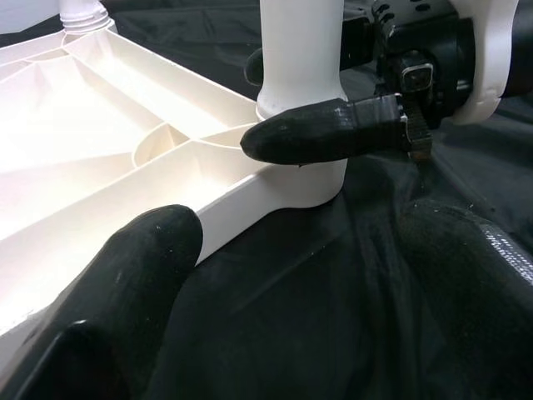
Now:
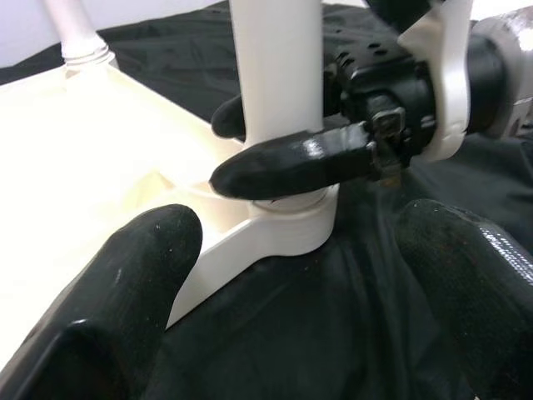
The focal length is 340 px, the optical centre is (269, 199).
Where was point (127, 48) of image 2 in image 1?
[135, 18]
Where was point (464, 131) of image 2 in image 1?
[500, 96]
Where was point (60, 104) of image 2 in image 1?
[61, 68]
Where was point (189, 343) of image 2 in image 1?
[187, 317]
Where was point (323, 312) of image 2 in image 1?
[331, 292]
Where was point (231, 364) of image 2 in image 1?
[230, 340]
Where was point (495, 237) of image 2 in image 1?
on the gripper
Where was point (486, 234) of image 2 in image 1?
on the gripper
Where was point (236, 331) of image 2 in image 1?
[237, 306]
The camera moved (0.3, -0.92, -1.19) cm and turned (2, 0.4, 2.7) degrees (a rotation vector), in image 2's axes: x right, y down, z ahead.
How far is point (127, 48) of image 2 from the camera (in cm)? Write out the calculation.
In image 1: (135, 18)
Lens distortion: small
Without the rotation = (135, 18) rotated by (-2, -0.4, -2.7) degrees = (127, 39)
Parallax in y = 39 - 48 = -9 px, too small to triangulate
Estimated depth ≈ 44.8 cm
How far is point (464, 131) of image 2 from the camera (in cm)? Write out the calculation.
In image 1: (500, 96)
Lens distortion: small
Without the rotation = (500, 96) rotated by (-2, -0.4, -2.7) degrees = (489, 99)
Parallax in y = 99 - 131 = -32 px
Pixels from centre = 99 - 199 = -100 px
Depth = (focal length * move down - pixels from centre * move ahead) / parallax = (340 * (-0.92) - (-100) * (-1.19)) / (-32) = (-312.8 - 119) / (-32) = -431.8 / (-32) = 13.5 cm
